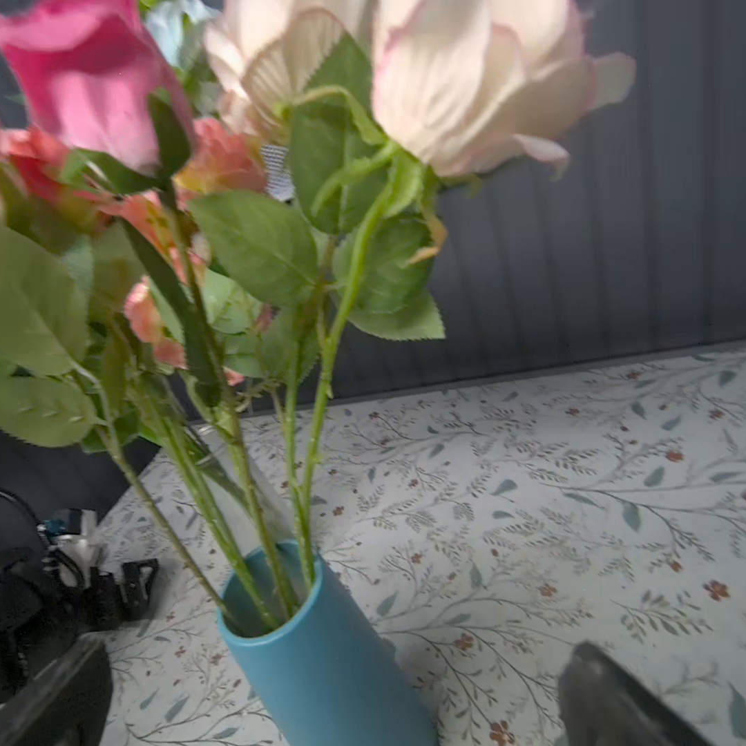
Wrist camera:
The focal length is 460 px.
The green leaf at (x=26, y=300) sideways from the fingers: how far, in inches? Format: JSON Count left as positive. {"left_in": 5.4}
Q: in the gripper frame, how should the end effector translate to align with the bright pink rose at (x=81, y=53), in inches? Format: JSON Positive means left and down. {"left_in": 2.9, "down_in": -4.4}
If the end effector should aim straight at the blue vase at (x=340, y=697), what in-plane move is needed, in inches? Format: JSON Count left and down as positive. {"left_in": -0.2, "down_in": 7.1}
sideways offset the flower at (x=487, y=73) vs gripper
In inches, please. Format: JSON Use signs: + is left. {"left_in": -1.6}
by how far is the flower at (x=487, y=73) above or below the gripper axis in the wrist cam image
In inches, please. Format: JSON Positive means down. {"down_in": -4.1}
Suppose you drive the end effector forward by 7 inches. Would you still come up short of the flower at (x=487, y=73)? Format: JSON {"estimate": false}
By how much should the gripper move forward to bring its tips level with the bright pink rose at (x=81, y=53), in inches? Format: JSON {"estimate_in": 4.2}
